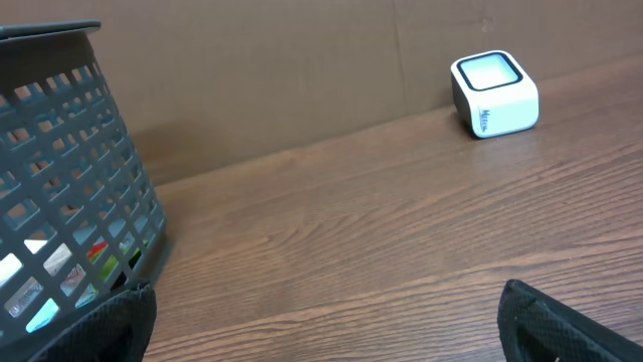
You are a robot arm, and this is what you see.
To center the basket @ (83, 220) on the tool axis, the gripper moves 21.2 centimeters to the left and 8.5 centimeters down.
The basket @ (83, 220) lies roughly 28.6 centimeters from the fingertips.
